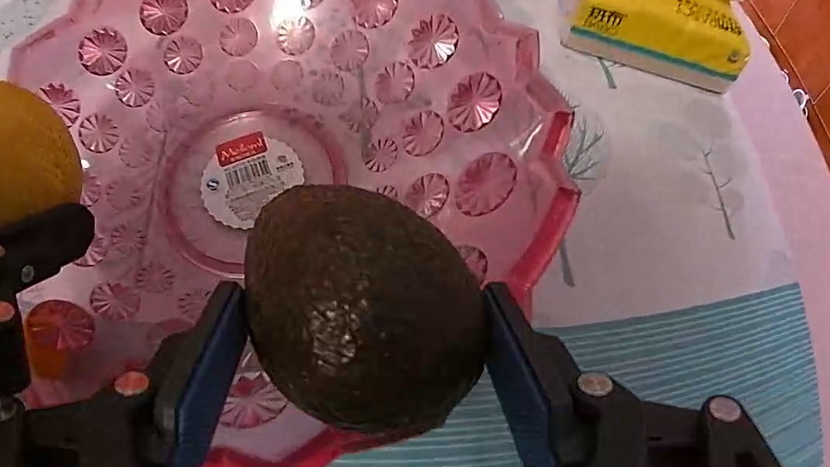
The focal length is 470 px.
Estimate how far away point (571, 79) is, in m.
0.276
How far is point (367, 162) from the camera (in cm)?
23.9
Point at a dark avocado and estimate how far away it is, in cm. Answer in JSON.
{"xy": [366, 319], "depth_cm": 8.8}
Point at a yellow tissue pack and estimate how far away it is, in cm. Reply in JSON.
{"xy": [641, 15], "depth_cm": 24.6}
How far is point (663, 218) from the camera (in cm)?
22.4
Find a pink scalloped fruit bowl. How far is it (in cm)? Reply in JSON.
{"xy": [375, 67], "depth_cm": 25.1}
